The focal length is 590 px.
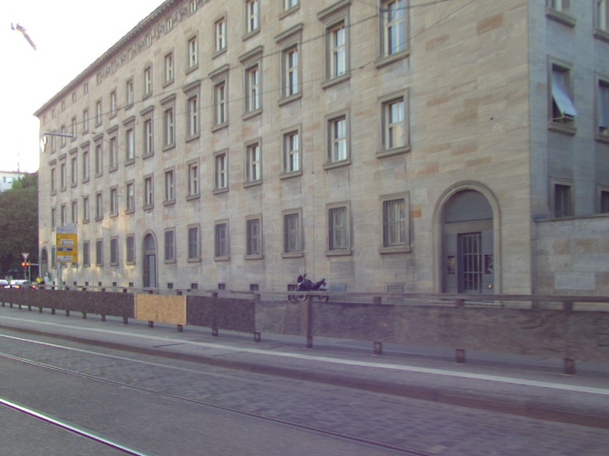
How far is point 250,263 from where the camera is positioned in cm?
3360

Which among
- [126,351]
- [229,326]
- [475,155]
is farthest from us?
[475,155]

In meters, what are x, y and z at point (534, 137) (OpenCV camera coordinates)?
(7.72, -2.99, 22.21)

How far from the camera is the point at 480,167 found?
23.3 meters

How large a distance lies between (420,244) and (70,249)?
37239mm

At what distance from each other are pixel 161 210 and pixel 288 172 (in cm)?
1399

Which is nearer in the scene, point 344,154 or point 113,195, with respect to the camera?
point 344,154

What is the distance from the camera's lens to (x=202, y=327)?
1324 cm

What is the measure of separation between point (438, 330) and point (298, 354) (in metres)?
2.41

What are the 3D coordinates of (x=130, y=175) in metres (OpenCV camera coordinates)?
(-13.97, -4.13, 46.51)

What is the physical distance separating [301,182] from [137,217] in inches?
763

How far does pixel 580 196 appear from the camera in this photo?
78.8 ft

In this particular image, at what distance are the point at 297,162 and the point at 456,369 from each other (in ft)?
75.6

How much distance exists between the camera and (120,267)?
156 feet

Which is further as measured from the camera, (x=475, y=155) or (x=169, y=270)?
(x=169, y=270)

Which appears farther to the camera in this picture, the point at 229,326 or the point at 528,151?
the point at 528,151

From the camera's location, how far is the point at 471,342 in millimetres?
9082

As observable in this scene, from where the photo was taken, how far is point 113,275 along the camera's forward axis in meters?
48.7

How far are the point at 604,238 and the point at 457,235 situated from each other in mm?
5132

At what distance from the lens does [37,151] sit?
66372 millimetres

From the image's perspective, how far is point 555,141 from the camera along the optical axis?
23.2 m

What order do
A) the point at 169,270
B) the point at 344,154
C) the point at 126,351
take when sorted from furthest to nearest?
the point at 169,270
the point at 344,154
the point at 126,351

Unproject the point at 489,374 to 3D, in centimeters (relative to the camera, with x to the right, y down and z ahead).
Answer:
(241, 190, 830)
